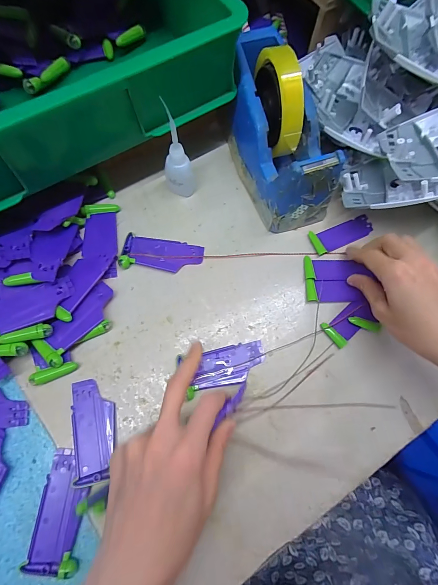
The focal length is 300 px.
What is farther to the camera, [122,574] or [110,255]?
[110,255]

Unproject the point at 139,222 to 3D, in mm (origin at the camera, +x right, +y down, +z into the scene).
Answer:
(-94, -82, 352)

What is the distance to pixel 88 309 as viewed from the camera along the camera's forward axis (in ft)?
1.004

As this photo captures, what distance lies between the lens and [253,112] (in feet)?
1.006

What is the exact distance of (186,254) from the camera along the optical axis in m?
0.340

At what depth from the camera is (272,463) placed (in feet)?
0.926

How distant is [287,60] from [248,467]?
380 mm

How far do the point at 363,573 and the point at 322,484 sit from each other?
0.148 m

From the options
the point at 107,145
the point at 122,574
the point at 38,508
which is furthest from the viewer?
the point at 107,145

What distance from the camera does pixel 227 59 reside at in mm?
286

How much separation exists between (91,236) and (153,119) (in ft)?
0.464

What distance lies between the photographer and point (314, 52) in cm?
39.0

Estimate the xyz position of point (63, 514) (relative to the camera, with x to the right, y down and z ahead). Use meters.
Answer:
(-0.134, 0.191, 0.257)

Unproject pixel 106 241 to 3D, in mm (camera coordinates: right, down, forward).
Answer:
(-127, -58, 336)

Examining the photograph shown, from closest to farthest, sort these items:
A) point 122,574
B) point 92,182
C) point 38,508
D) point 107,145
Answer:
point 122,574 < point 38,508 < point 107,145 < point 92,182

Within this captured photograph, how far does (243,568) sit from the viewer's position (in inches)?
9.99

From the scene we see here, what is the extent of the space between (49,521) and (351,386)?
30.1 cm

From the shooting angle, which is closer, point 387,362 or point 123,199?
point 387,362

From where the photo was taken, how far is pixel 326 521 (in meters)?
0.354

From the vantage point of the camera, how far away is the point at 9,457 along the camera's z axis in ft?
0.886

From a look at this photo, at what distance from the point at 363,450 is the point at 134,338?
25.0 centimetres

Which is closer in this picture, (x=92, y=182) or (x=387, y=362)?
(x=387, y=362)

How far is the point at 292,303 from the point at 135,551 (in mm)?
243
